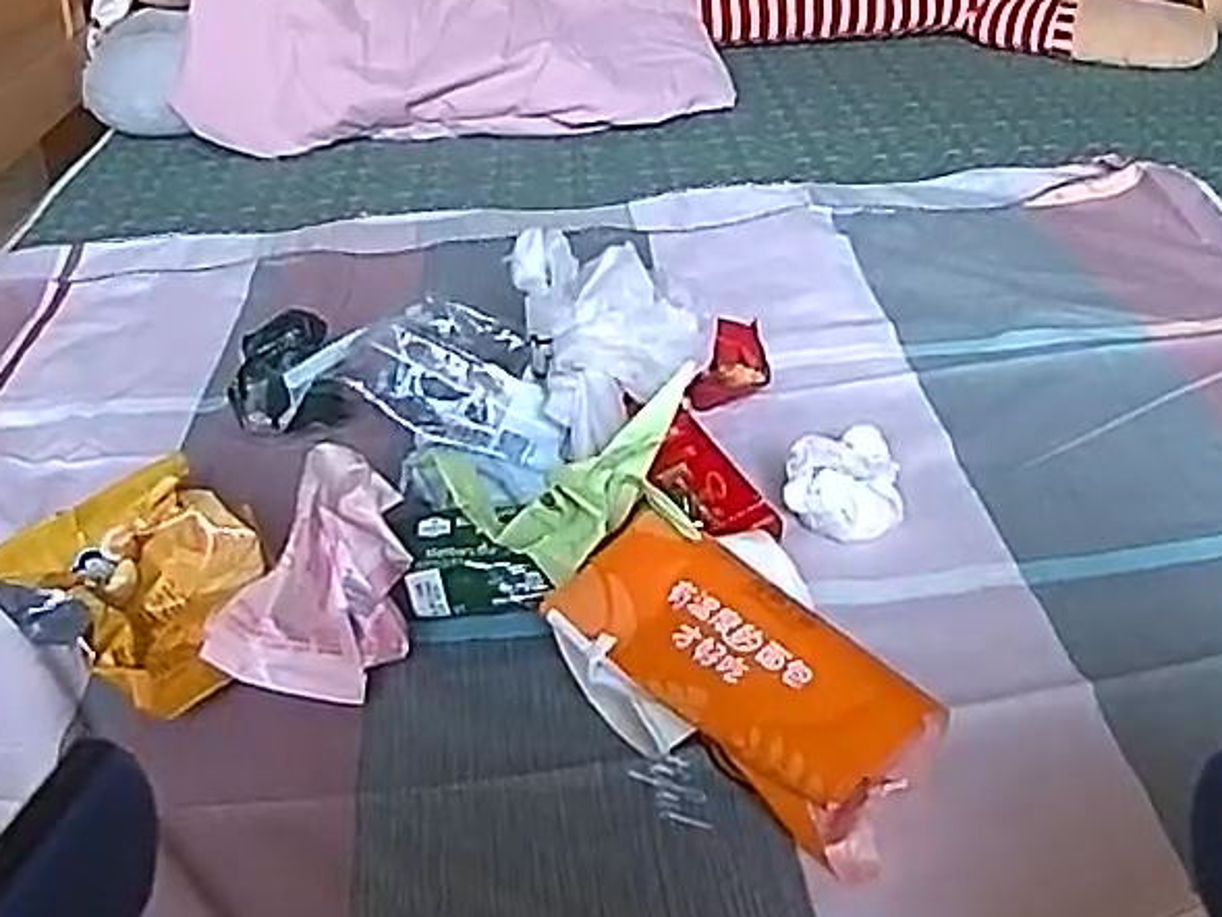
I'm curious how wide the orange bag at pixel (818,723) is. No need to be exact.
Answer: 6 centimeters
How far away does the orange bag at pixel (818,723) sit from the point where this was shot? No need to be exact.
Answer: 40 centimeters
